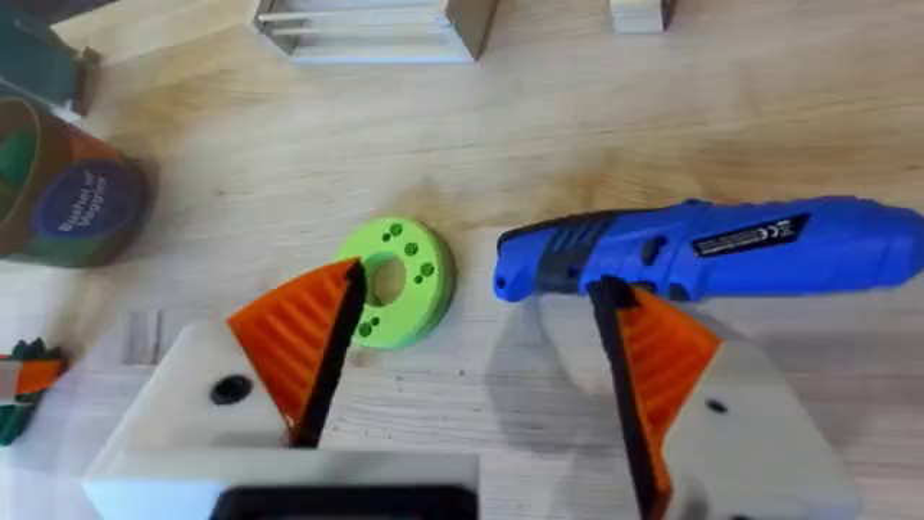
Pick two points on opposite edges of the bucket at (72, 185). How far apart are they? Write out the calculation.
Real span: about 11.9 cm
Edges: (74, 127), (74, 266)
Apparent span = 266 - 127 = 139 px
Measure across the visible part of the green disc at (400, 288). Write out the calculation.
Real span: about 8.5 cm
Edges: (386, 218), (412, 342)
Apparent span = sqrt((412 - 386)^2 + (342 - 218)^2) = 127 px
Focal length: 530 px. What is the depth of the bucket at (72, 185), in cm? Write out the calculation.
Distance from the camera = focal length * real span / apparent span = 530 * 11.9 / 139 = 45.4 cm
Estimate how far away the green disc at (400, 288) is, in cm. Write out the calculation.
Distance from the camera = focal length * real span / apparent span = 530 * 8.5 / 127 = 35.5 cm
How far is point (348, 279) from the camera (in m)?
0.18
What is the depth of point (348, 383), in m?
0.36
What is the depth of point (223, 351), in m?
0.16
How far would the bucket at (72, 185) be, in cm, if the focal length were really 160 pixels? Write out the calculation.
Distance from the camera = focal length * real span / apparent span = 160 * 11.9 / 139 = 13.7 cm
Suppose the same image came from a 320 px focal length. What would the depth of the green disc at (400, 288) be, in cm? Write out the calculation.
Distance from the camera = focal length * real span / apparent span = 320 * 8.5 / 127 = 21.4 cm
